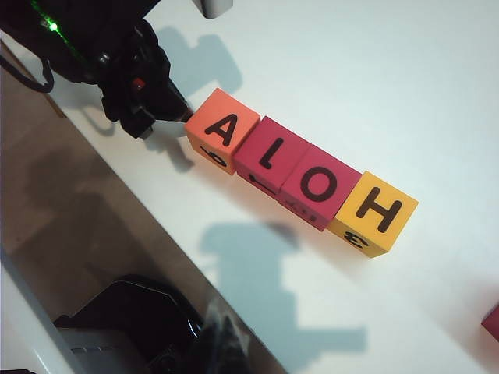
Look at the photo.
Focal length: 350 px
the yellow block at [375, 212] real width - 4.8 cm.
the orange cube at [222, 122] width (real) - 5.1 cm.
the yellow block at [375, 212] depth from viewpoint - 28.9 cm.
